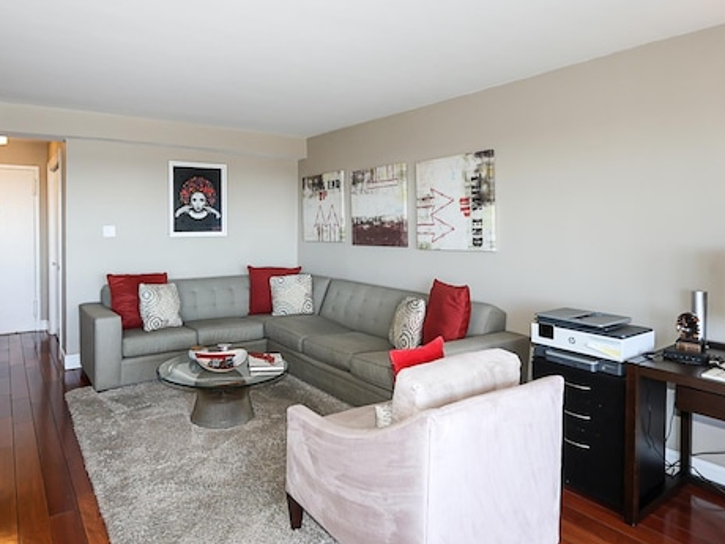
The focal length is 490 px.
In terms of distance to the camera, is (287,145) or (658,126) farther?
(287,145)

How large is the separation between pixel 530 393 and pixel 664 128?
6.13 feet

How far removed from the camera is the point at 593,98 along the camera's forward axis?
3.06 meters

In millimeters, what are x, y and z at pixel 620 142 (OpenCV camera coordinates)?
(1467, -750, 2964)

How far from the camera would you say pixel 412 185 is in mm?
4234

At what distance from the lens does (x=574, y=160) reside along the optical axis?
3181 millimetres

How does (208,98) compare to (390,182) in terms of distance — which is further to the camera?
(390,182)

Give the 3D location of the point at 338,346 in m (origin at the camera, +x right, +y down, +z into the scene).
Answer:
(-0.20, 0.55, 3.71)

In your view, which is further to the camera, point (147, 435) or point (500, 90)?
point (500, 90)

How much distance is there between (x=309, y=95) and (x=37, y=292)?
449 cm

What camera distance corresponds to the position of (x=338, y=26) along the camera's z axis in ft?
8.01

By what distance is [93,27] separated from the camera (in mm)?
2310

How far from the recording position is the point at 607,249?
3059 mm

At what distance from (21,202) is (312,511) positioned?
563 cm

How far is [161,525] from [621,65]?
339cm

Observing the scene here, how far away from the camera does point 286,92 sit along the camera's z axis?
359 cm

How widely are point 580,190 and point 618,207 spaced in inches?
9.9

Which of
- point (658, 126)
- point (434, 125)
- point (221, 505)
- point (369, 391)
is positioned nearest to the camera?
point (221, 505)

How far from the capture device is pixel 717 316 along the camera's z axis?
8.80ft

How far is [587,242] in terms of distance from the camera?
315 centimetres

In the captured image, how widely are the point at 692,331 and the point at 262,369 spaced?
233 centimetres

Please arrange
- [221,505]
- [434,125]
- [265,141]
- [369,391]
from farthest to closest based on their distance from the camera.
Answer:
1. [265,141]
2. [434,125]
3. [369,391]
4. [221,505]

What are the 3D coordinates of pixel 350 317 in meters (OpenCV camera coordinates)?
(-0.12, 0.41, 4.44)
